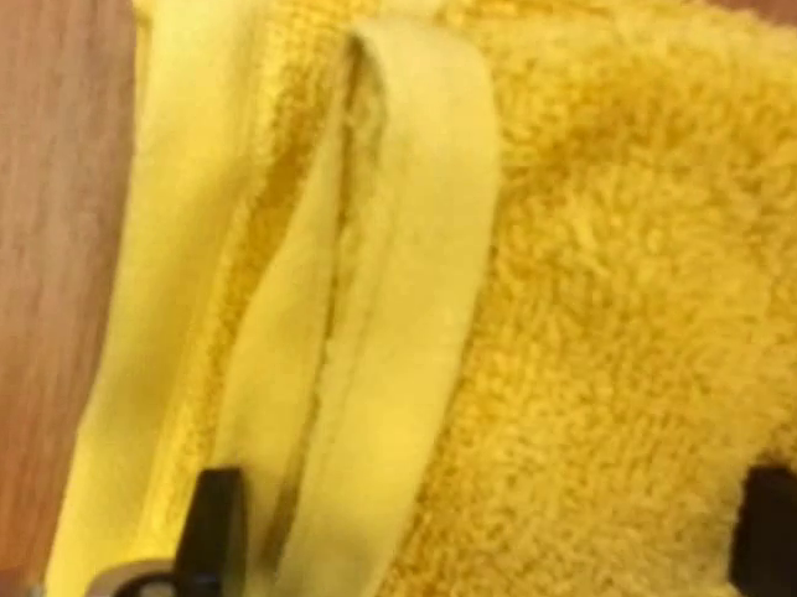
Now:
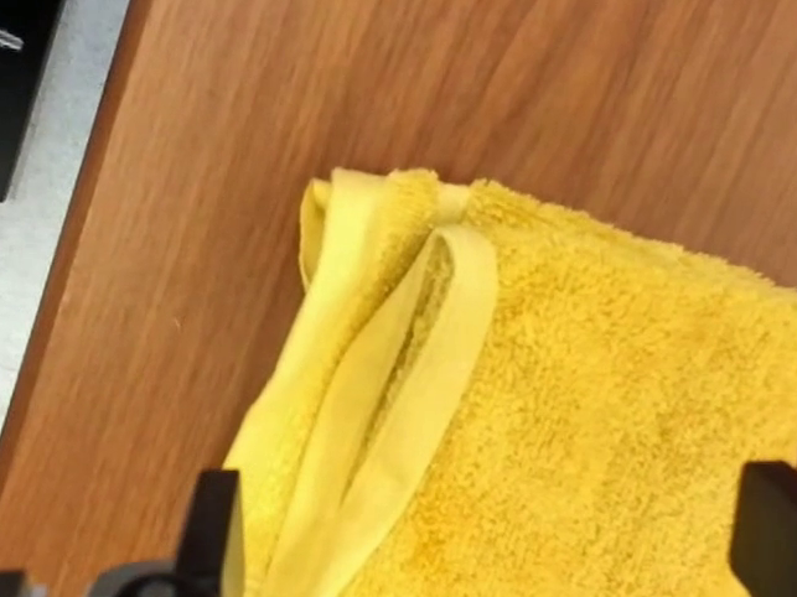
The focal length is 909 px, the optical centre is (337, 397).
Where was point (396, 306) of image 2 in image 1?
[310, 211]
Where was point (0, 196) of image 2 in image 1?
hidden
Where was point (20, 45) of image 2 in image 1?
hidden
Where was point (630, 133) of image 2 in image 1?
out of view
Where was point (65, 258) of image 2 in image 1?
out of view
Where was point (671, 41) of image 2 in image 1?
out of view
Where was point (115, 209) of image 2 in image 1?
out of view
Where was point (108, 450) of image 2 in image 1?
out of view
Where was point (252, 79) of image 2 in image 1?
out of view
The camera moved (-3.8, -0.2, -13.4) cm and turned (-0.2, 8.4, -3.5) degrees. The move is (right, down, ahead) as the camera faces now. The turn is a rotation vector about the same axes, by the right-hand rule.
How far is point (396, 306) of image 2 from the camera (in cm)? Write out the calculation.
Match in image 1: (310, 211)
Lens distortion: small
Without the rotation = (310, 211) rotated by (0.2, -8.4, 3.5) degrees = (187, 200)
Parallax in x = 187 - 396 = -209 px
Pixels from centre = 187 - 337 = -150 px
Depth = (focal length * move right - pixels from centre * move ahead) / parallax = (909 * (-3.8) - (-150) * (-13.4)) / (-209) = (-3454.2 - 2010) / (-209) = -5464.2 / (-209) = 26.1 cm
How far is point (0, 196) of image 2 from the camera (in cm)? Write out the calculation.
Match in image 1: hidden, so can't triangulate
Depth by eye ~ 96.2 cm
